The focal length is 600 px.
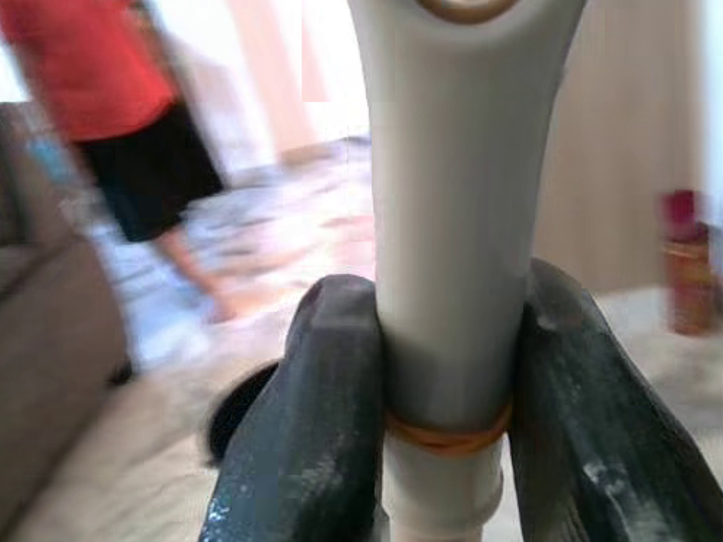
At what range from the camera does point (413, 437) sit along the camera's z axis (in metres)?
0.086

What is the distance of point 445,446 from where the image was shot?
0.085 metres

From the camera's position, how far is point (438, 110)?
61 millimetres

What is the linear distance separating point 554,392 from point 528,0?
0.141 feet

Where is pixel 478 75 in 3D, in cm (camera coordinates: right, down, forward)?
(1.2, -2.0, 5.9)

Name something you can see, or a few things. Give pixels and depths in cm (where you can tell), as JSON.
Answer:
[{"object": "red shirt", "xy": [75, 47]}, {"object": "white broom handle", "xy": [452, 134], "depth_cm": 6.2}]

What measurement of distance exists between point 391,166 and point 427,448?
4.2 cm

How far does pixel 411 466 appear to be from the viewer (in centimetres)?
9.0

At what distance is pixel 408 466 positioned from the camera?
9.0 centimetres

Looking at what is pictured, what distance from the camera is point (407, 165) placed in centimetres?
6.6

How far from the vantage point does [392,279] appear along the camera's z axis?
0.249ft

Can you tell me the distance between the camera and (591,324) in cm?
7.7

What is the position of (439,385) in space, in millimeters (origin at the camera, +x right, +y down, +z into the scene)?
(11, 16, 80)

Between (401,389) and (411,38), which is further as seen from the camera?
(401,389)
